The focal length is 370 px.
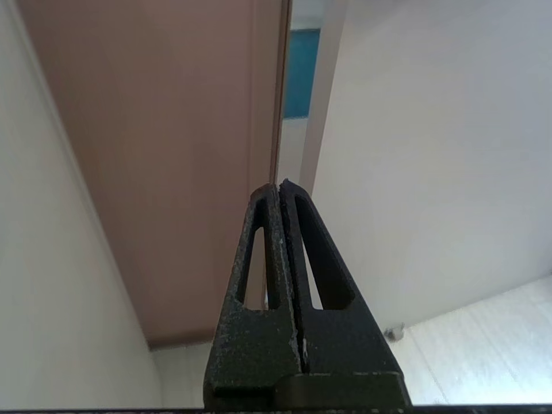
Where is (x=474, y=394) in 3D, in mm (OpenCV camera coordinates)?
(489, 467, 959)

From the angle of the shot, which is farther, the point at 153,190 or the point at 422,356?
the point at 422,356

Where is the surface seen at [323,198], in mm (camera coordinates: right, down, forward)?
(72, -14, 593)

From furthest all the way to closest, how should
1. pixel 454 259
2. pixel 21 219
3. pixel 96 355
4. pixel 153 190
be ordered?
pixel 454 259
pixel 153 190
pixel 96 355
pixel 21 219

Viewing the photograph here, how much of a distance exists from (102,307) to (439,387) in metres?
0.849

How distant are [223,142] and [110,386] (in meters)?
0.413

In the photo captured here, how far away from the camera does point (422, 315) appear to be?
3.378 feet

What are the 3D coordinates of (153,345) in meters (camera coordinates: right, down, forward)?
(-0.341, 0.387, 1.009)

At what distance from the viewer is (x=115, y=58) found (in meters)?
0.500

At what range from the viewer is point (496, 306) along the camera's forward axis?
111.0cm

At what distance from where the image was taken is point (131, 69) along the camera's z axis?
51.5 centimetres

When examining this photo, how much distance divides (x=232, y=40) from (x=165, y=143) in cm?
19.2

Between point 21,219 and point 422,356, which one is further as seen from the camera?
point 422,356

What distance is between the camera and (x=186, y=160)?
639mm

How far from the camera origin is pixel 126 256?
2.438 feet

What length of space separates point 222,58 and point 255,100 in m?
0.082

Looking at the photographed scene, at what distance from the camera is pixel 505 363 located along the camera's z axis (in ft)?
3.339

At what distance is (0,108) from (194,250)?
1.776ft

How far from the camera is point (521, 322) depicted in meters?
1.092

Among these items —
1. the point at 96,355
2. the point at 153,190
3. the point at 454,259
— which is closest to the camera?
the point at 96,355

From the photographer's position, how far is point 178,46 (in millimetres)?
518

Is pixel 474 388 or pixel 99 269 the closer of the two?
pixel 99 269

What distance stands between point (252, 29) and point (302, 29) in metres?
0.088
